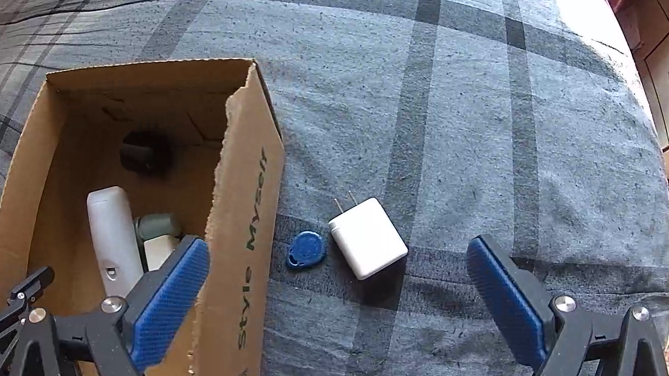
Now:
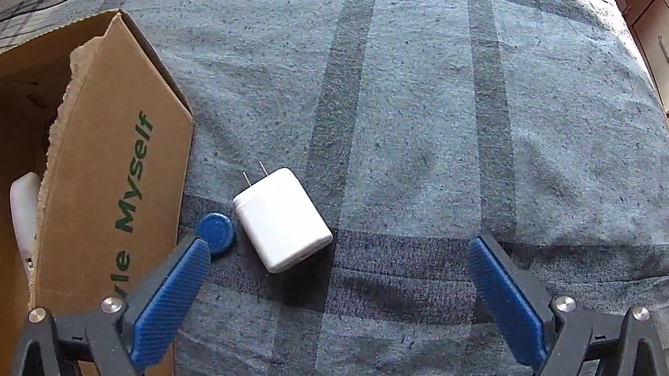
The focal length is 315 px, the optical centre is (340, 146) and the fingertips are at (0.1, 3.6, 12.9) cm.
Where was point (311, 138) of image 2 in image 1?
[388, 172]
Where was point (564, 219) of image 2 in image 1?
[573, 243]
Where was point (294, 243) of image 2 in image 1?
[380, 258]
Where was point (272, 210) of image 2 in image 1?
[364, 232]
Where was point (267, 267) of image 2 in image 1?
[357, 276]
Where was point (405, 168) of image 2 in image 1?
[460, 200]
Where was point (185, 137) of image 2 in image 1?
[280, 165]
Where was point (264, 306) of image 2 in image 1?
[348, 306]
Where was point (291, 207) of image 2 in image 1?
[378, 229]
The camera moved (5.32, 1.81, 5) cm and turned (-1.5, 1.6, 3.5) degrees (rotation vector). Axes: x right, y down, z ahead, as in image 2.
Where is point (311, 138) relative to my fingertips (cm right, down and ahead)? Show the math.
In image 1: (388, 172)
Lens distortion: small
Corrected for the turn = (388, 172) rotated by (1.5, -1.6, -3.5) degrees = (380, 161)
Shift in x = 380 - 311 = 69 px
Pixels from centre = 380 - 340 = 40 px
Depth = (focal length * move right - pixels from centre * move ahead) / shift = (315 * 5.32 - 40 * 5) / 69 = (1675.8 - 200) / 69 = 1475.8 / 69 = 21.4 cm
Right of the camera = (x - centre x) * depth / focal length = (311 - 340) * 21.4 / 315 = -2.0 cm
Down from the camera = (y - centre y) * depth / focal length = (138 - 146) * 21.4 / 315 = -0.5 cm
From the fingertips = (right, down, depth) - fingertips = (-2.0, -0.5, 21.4) - (0.1, 3.6, 12.9) = (-2.1, -4.1, 8.5) cm
Would closing now pinch that exact spot? no
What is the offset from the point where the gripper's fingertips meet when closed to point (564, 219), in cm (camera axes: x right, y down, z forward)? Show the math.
In image 1: (573, 243)
Lens distortion: too large to triangulate
Estimated depth ≈ 17.7 cm
Right of the camera ≈ 15.9 cm
Down from the camera ≈ 5.2 cm
From the fingertips = (right, down, depth) - fingertips = (15.9, 5.2, 17.7) - (0.1, 3.6, 12.9) = (15.8, 1.6, 4.8) cm
Would closing now pinch that exact spot? no
